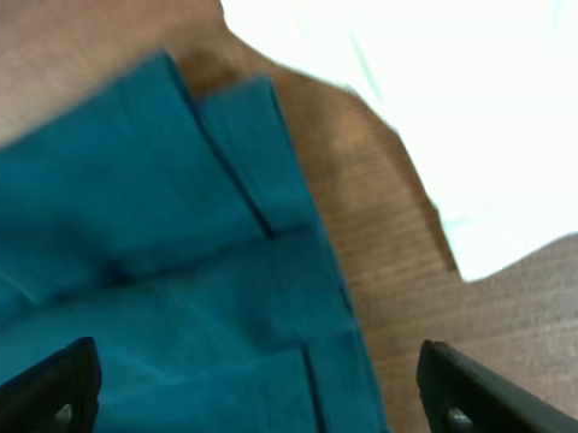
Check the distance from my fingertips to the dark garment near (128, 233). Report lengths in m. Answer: 0.086
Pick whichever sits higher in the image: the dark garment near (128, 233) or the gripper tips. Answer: the dark garment near (128, 233)
